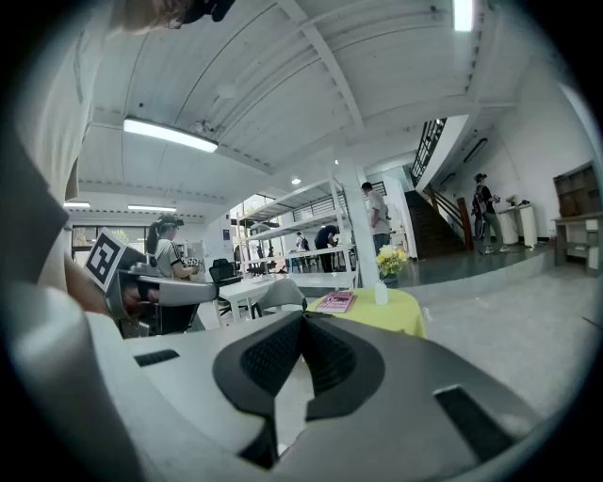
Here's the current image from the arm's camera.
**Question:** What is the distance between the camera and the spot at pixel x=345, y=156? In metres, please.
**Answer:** 1.963 metres

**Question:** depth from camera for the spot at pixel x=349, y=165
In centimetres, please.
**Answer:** 193.8 centimetres

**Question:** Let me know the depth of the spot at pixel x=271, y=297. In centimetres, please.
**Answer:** 140.4 centimetres

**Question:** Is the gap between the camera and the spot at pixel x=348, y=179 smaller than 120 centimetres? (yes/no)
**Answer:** no

